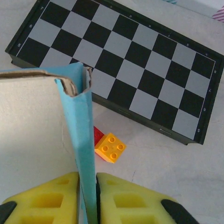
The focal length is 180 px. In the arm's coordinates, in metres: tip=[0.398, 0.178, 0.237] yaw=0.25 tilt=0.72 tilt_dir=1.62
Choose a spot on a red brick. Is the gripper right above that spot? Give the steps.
Red brick: at (98, 135)
Going straight down, the gripper lands at: (88, 181)
Gap right in the picture ~ 0.052 m
Gap up in the picture ~ 0.049 m
Picture right, in the arm's axes = (cos(yaw), sin(yaw)) = (cos(0.25), sin(0.25)) = (0.969, 0.247)
Picture up, in the arm's axes = (-sin(yaw), cos(yaw)) = (-0.247, 0.969)
Move = gap right * picture right + gap up * picture up = 0.052 * (0.969, 0.247) + 0.049 * (-0.247, 0.969) = (0.038, 0.060) m
Target = tip + move = (0.398, 0.178) + (0.038, 0.060) = (0.436, 0.238) m
Distance to move = sqrt(0.038**2 + 0.060**2) = 0.071 m
Lined up (within 0.02 m)? 0.071 >= 0.02, so no
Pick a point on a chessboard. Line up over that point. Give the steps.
Chessboard: at (125, 60)
Going straight down, the gripper lands at: (88, 181)
Gap right in the picture ~ 0.098 m
Gap up in the picture ~ 0.173 m
Picture right, in the arm's axes = (cos(yaw), sin(yaw)) = (cos(0.25), sin(0.25)) = (0.969, 0.247)
Picture up, in the arm's axes = (-sin(yaw), cos(yaw)) = (-0.247, 0.969)
Move = gap right * picture right + gap up * picture up = 0.098 * (0.969, 0.247) + 0.173 * (-0.247, 0.969) = (0.052, 0.192) m
Target = tip + move = (0.398, 0.178) + (0.052, 0.192) = (0.450, 0.370) m
Distance to move = sqrt(0.052**2 + 0.192**2) = 0.199 m
Already lined up (within 0.02 m)? 0.199 >= 0.02, so no
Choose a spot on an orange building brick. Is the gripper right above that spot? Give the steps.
Orange building brick: at (110, 147)
Going straight down, the gripper lands at: (88, 181)
Gap right in the picture ~ 0.062 m
Gap up in the picture ~ 0.028 m
Picture right, in the arm's axes = (cos(yaw), sin(yaw)) = (cos(0.25), sin(0.25)) = (0.969, 0.247)
Picture up, in the arm's axes = (-sin(yaw), cos(yaw)) = (-0.247, 0.969)
Move = gap right * picture right + gap up * picture up = 0.062 * (0.969, 0.247) + 0.028 * (-0.247, 0.969) = (0.053, 0.042) m
Target = tip + move = (0.398, 0.178) + (0.053, 0.042) = (0.451, 0.220) m
Distance to move = sqrt(0.053**2 + 0.042**2) = 0.068 m
Lined up (within 0.02 m)? 0.068 >= 0.02, so no
